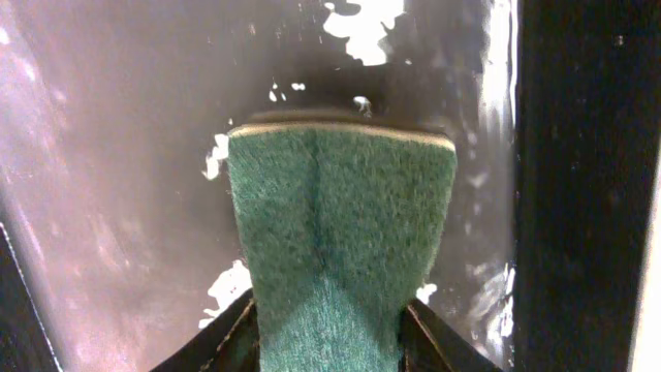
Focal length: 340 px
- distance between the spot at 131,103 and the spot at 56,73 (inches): 0.9
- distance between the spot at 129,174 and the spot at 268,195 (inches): 2.3
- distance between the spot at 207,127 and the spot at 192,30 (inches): 1.1
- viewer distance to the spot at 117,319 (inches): 4.9
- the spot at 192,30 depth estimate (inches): 3.8
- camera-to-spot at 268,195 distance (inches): 3.3
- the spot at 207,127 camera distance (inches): 4.1
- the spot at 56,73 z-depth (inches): 4.0
